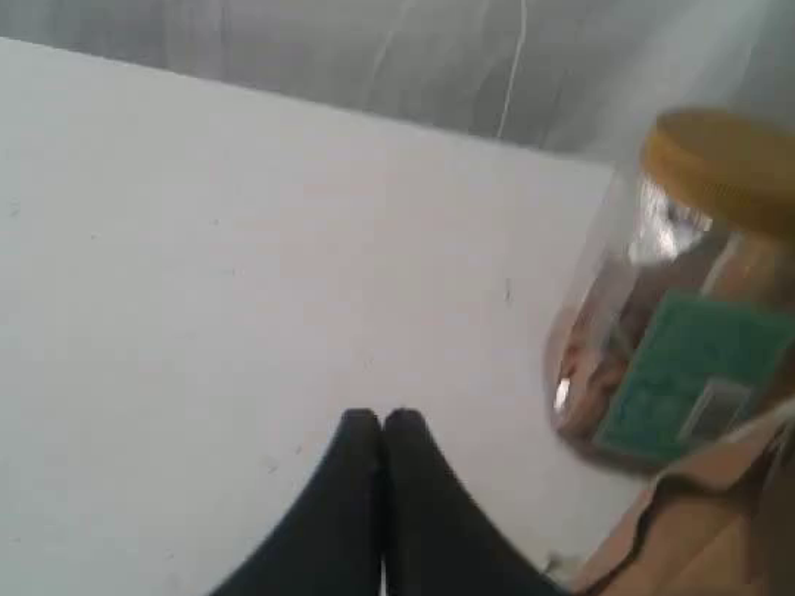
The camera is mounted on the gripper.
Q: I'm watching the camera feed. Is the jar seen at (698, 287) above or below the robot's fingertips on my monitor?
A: above
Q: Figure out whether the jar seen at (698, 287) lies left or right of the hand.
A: right
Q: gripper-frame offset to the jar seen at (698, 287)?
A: right 14.2 cm, down 4.9 cm, forward 19.7 cm
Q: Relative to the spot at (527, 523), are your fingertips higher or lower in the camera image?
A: higher
